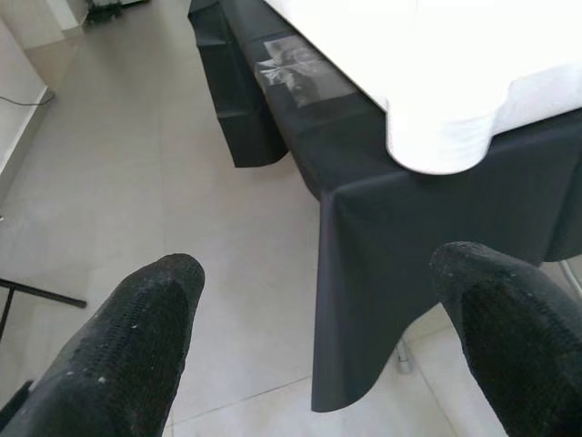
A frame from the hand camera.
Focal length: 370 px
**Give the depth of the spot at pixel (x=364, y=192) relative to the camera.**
0.249 metres

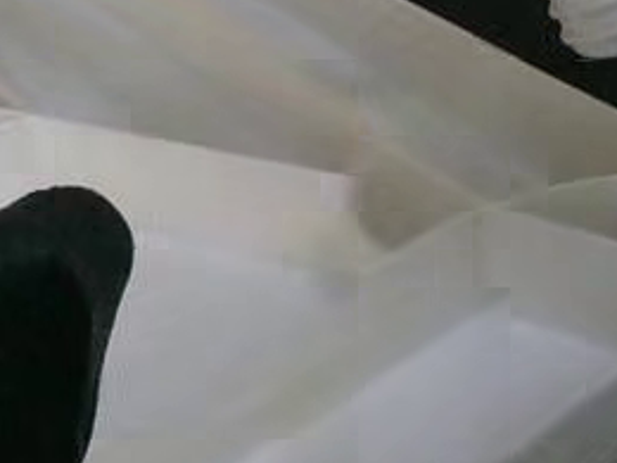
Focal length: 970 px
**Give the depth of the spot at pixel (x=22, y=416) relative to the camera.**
0.075 metres

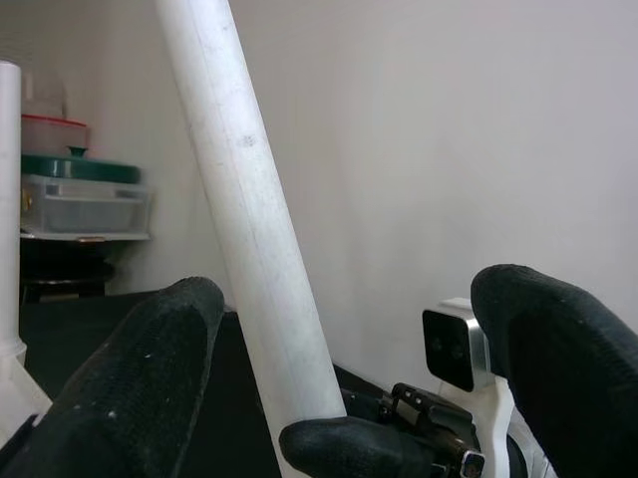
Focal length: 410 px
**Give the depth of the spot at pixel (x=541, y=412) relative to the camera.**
0.076 metres

